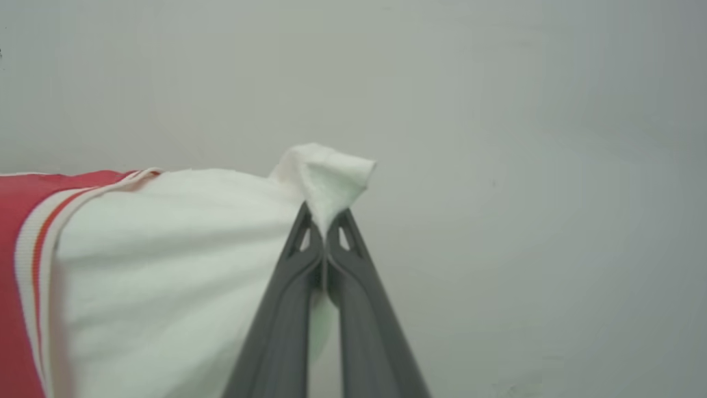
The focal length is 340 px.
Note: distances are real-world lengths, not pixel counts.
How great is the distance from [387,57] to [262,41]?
0.430 ft

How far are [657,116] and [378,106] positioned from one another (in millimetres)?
330

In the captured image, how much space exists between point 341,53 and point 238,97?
119 mm

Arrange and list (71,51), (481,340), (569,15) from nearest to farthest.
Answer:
1. (71,51)
2. (569,15)
3. (481,340)

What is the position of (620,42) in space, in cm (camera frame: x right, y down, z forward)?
(29.5, -17.3, 37.8)

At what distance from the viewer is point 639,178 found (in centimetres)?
42.7

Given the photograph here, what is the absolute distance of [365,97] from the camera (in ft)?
1.177

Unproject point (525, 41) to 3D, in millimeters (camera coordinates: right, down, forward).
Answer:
(187, -172, 371)

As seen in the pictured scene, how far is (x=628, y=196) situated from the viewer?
430mm

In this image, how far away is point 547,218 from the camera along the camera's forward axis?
42.2 centimetres

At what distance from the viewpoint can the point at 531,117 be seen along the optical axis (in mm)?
388

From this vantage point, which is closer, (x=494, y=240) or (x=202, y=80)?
(x=202, y=80)

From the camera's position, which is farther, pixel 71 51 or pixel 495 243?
pixel 495 243

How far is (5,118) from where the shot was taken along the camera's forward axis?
1.031 feet

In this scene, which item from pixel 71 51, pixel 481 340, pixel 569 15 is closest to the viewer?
pixel 71 51

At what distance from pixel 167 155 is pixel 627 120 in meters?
0.527

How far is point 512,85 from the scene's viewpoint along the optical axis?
377 millimetres

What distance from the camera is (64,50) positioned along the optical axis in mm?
305

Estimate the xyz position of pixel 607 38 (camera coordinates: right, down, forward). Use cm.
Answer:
(27.9, -17.7, 37.6)

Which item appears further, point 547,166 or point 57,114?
point 547,166

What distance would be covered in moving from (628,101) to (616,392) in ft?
1.373

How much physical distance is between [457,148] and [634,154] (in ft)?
0.726

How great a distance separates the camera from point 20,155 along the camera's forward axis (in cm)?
32.8
